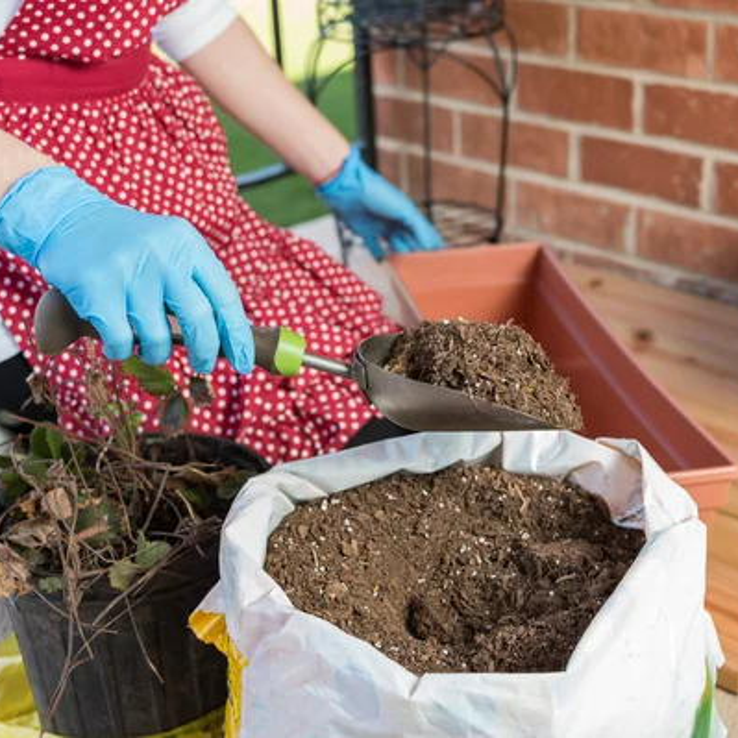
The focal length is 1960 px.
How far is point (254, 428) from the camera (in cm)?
165.4
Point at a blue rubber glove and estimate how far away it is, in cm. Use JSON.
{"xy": [124, 270], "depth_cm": 142.2}
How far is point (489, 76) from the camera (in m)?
2.274
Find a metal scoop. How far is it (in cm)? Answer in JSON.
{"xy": [291, 361], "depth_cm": 142.9}
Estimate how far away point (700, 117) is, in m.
2.090
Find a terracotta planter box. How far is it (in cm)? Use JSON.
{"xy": [572, 352], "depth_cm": 183.2}
